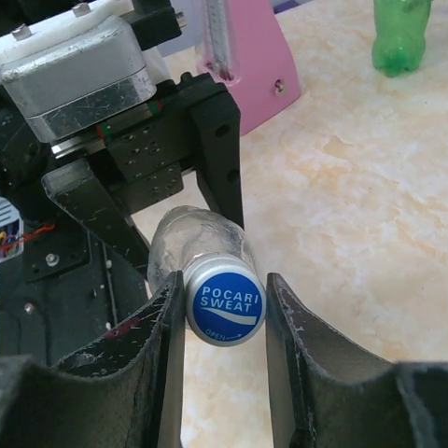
<question>Give the depth of the bottle at (392, 51) relative to the camera. Measure in m.</question>
<answer>I'd estimate 0.479 metres.</answer>
<question>how much left or right till im lined up with the bottle at (392, 51)
Measure in m.</question>
<answer>Just about 0.187 metres right.</answer>
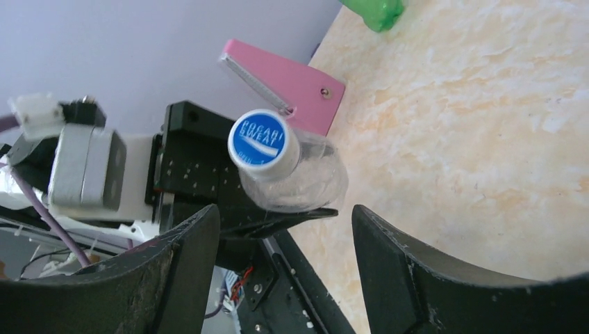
<question>Give the depth of the green bottle relative to the camera. Measure in m.</question>
<answer>I'd estimate 0.465 metres.</answer>
<question>how much left or right till im lined up with the green bottle
Measure in m.</question>
<answer>Just about 0.149 metres right.</answer>
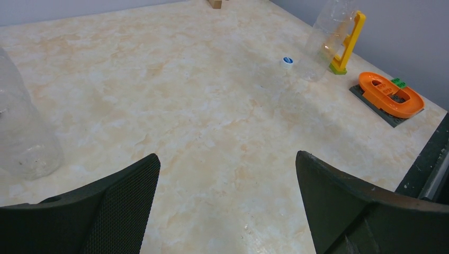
<question>Give the depth of the bottle at (331, 27) relative to the camera. Measure in m.</question>
<answer>I'd estimate 0.454 metres.</answer>
<question>how much left or right till im lined up with the bottle at (331, 27)
Measure in m.</question>
<answer>Just about 0.205 metres right.</answer>
